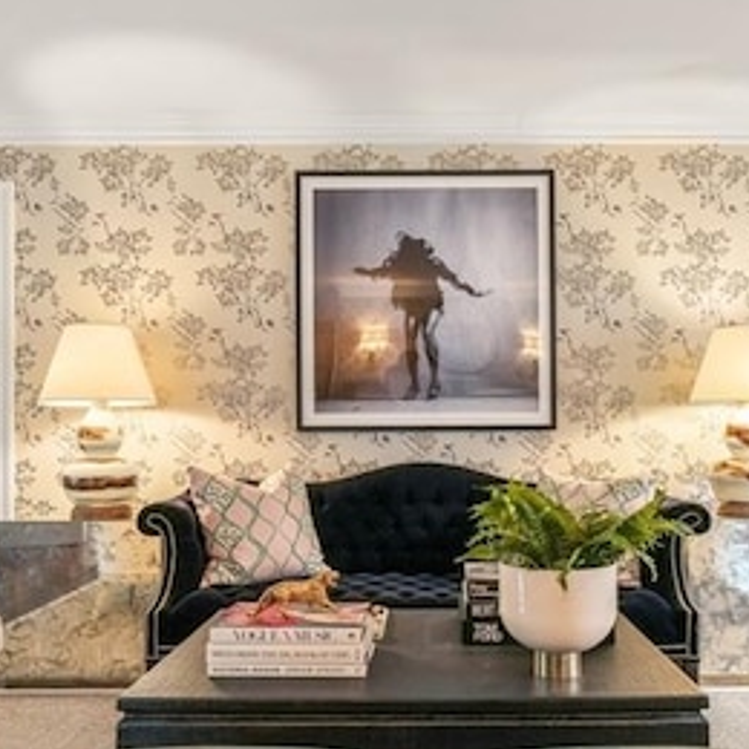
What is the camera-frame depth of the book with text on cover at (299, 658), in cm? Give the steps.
Edge pixels: (205, 660), (370, 660)
Real size across the line of sight ≈ 35.3 cm
Size in the image = 370 - 205 = 165 px
Focal length ≈ 910 px
Distance = focal length * real size / size in the image = 910 * 35.3 / 165 = 194.7 cm
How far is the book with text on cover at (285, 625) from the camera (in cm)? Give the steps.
Edge pixels: (209, 625), (383, 623)
Real size across the line of sight ≈ 37.7 cm
Size in the image = sqrt((383 - 209)^2 + (625 - 623)^2) = 174 px
Distance = focal length * real size / size in the image = 910 * 37.7 / 174 = 197.2 cm
